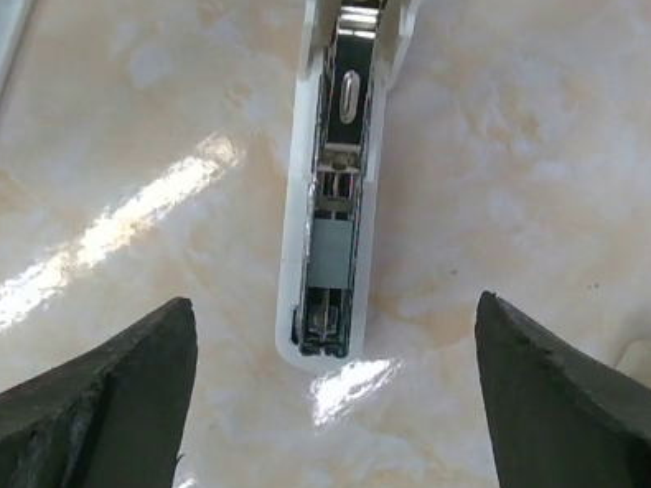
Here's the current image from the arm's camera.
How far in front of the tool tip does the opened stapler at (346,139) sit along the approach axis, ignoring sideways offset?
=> 0.058 meters
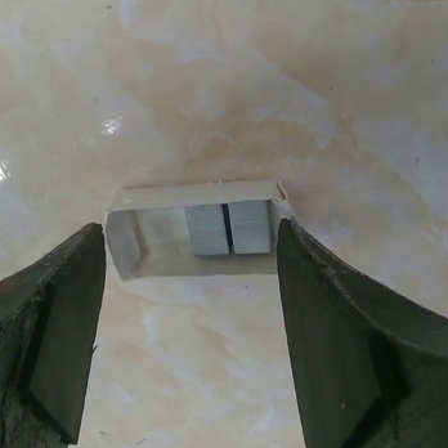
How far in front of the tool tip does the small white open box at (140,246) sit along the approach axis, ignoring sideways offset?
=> 0.012 meters
